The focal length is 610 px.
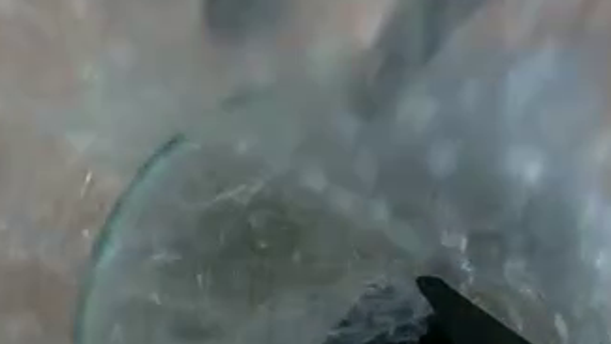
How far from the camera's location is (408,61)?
0.700ft

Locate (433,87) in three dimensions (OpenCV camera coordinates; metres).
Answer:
(0.044, -0.029, 0.208)

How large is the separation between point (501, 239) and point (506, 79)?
0.061 m

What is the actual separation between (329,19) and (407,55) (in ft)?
0.102

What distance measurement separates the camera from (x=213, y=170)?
0.200m

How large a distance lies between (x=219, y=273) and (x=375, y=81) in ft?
0.275

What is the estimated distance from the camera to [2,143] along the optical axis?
205 millimetres

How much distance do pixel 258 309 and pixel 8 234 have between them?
83 mm

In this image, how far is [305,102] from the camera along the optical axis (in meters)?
0.211

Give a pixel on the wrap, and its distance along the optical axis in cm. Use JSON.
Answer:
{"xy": [395, 292], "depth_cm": 9.4}

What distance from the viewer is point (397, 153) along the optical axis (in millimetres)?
197

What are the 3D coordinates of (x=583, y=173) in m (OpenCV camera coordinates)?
(0.095, 0.000, 0.199)

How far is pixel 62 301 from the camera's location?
0.188 m

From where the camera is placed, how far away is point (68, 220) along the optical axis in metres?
0.197

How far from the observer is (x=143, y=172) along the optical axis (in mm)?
202
